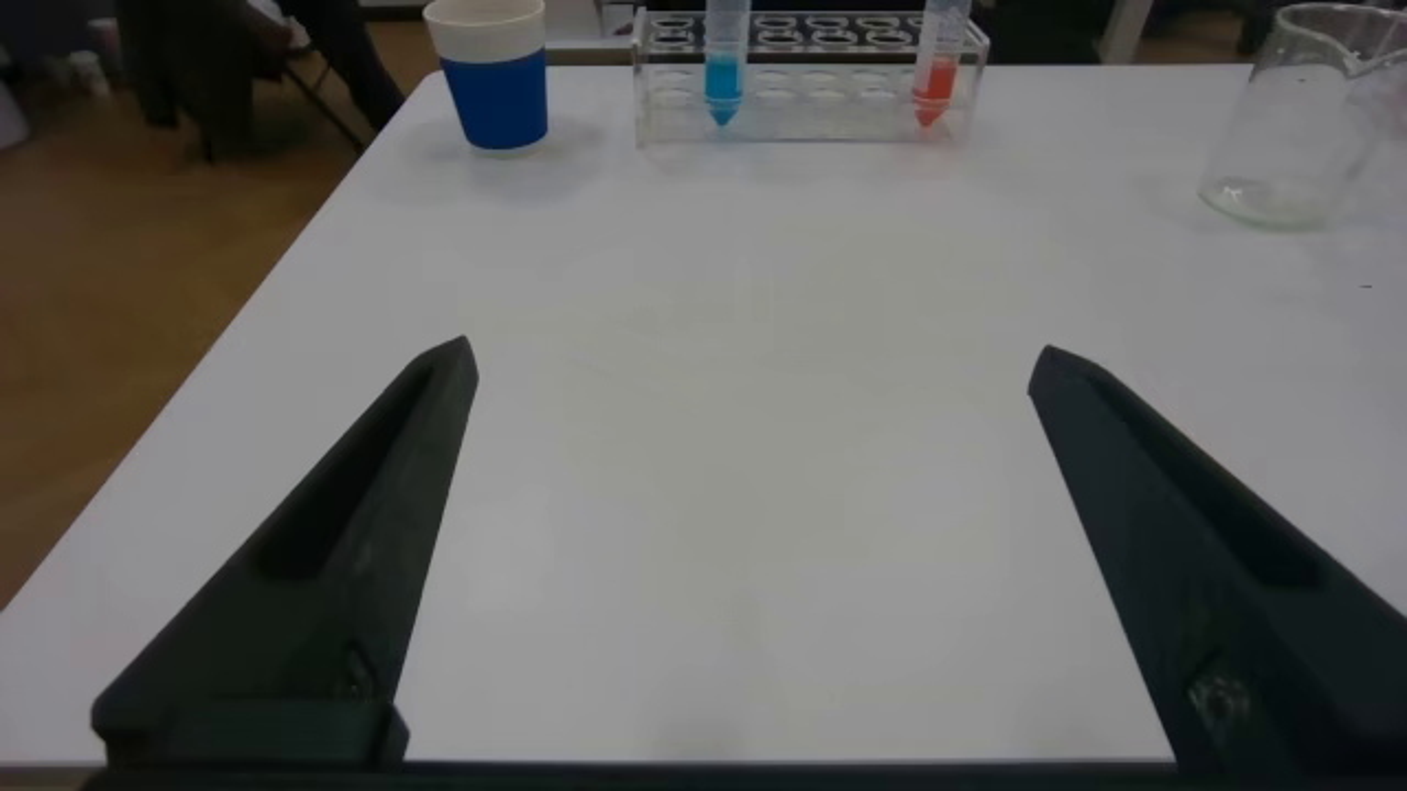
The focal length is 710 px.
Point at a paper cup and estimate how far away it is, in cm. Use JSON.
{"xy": [486, 31], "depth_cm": 43.4}
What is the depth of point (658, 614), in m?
0.250
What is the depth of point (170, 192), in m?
1.955
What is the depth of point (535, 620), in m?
0.248
